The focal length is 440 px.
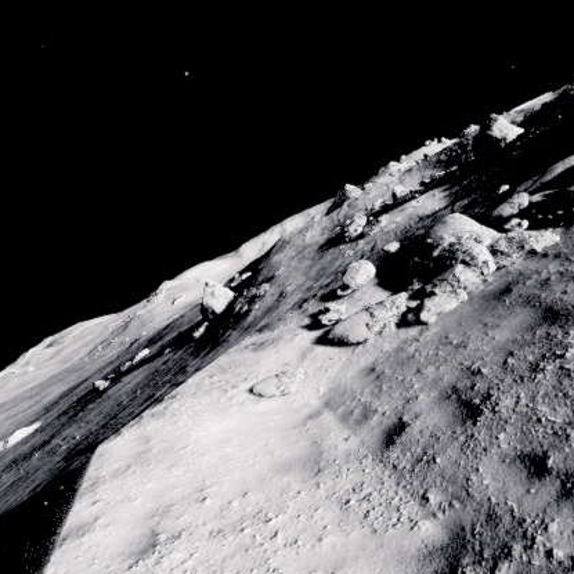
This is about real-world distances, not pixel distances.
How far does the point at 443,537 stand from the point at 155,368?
3942cm

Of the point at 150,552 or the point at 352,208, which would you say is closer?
the point at 150,552

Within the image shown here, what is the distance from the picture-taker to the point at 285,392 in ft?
27.6

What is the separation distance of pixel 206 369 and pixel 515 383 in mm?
6371

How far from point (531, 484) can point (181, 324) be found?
68.9 m

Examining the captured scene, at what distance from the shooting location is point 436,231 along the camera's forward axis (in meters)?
11.3

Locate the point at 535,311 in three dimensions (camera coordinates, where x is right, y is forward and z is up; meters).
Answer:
(3.88, 6.90, -0.41)

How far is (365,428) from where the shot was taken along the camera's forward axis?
253 inches

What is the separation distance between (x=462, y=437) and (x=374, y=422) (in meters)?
1.58

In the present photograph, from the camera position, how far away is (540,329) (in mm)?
6360

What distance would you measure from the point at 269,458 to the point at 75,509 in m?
2.66

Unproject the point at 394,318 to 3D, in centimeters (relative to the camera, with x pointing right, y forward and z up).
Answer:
(231, 945, -71)

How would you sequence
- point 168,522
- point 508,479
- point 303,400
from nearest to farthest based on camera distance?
point 508,479
point 168,522
point 303,400

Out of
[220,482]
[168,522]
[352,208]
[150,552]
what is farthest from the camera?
[352,208]

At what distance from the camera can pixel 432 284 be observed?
31.7 feet

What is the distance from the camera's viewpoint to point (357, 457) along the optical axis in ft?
18.9

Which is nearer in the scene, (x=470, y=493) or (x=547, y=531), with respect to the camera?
(x=547, y=531)

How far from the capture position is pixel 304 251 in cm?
3859

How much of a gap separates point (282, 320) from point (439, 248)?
4.29 metres

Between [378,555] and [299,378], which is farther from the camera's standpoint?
[299,378]

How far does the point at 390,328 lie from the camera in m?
9.25

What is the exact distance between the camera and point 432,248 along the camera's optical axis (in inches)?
424

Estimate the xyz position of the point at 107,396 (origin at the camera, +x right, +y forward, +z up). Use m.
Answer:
(-18.17, 44.05, -11.15)
